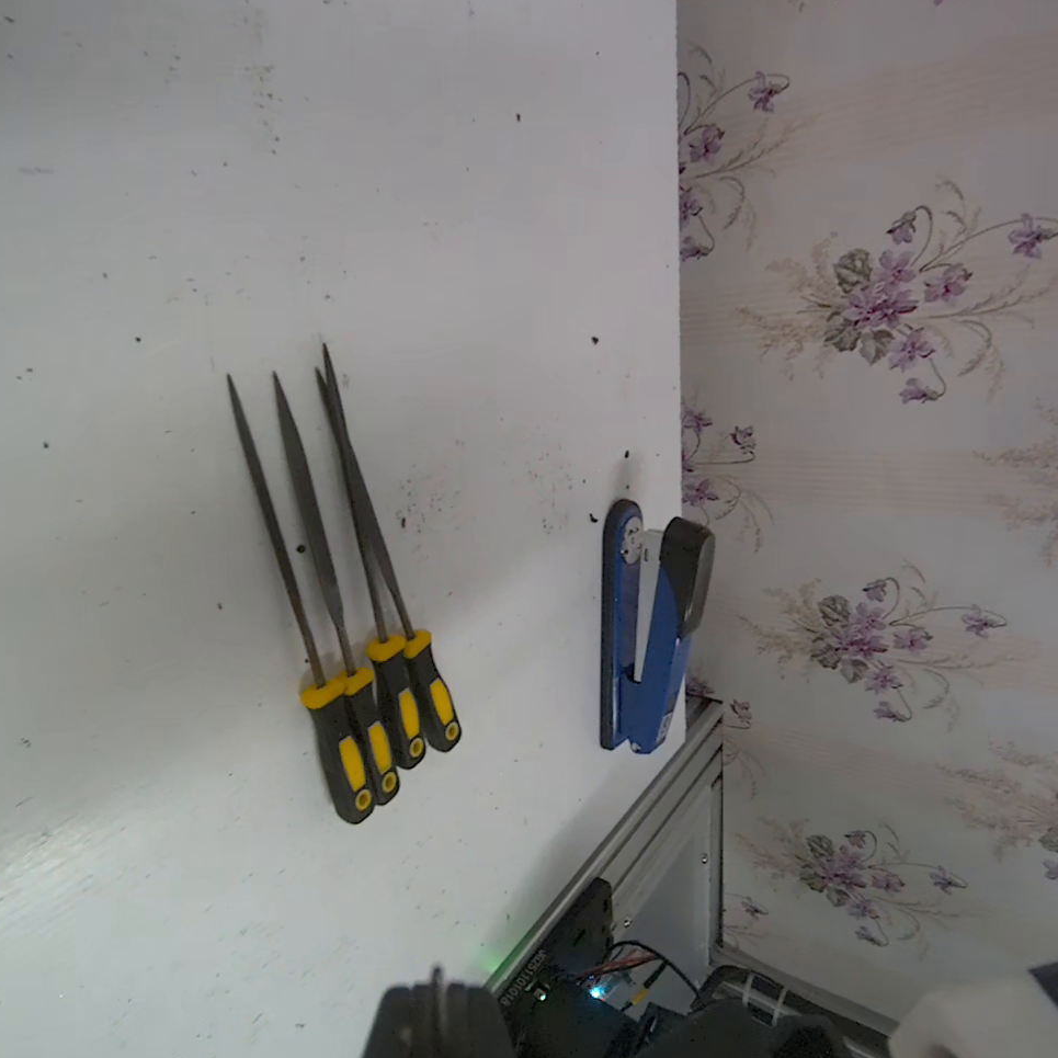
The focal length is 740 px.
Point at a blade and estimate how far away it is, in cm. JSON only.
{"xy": [231, 377], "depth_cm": 25.5}
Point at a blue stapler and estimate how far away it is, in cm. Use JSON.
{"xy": [655, 565], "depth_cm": 46.3}
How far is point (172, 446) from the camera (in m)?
0.243
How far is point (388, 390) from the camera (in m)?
0.310
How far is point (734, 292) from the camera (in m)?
0.550
